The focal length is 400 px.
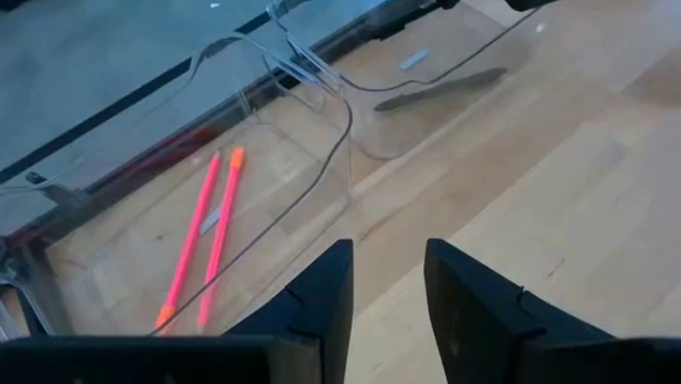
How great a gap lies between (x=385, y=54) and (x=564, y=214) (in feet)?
0.851

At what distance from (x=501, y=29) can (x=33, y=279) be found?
0.546m

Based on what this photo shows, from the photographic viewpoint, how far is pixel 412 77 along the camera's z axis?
443mm

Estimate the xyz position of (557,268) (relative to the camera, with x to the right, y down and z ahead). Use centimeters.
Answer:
(17.6, 6.2, 31.9)

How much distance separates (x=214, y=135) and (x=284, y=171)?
9.6cm

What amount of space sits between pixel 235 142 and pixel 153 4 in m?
2.307

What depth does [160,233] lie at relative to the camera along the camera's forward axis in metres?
0.384

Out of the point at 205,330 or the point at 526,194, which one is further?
the point at 526,194

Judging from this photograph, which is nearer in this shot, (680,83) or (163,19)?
(680,83)

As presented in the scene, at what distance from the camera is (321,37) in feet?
1.577

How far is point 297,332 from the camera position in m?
0.060

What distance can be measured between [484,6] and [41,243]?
0.550 metres

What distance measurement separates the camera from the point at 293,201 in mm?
383

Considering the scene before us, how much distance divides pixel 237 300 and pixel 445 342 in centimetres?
28.5

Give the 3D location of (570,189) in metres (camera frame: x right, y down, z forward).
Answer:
(0.207, -0.002, 0.352)

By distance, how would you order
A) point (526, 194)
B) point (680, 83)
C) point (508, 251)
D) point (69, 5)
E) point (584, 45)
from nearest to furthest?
point (508, 251) < point (526, 194) < point (680, 83) < point (584, 45) < point (69, 5)

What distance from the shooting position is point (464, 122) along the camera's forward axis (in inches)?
15.87

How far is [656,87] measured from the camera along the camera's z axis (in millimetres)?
395

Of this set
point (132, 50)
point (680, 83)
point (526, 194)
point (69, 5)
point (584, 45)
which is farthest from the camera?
point (69, 5)

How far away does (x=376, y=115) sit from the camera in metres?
0.422

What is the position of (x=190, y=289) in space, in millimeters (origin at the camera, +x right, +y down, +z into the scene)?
(-131, 85, 352)

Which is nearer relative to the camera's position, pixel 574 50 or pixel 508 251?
pixel 508 251

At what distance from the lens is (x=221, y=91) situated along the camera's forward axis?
0.447 meters
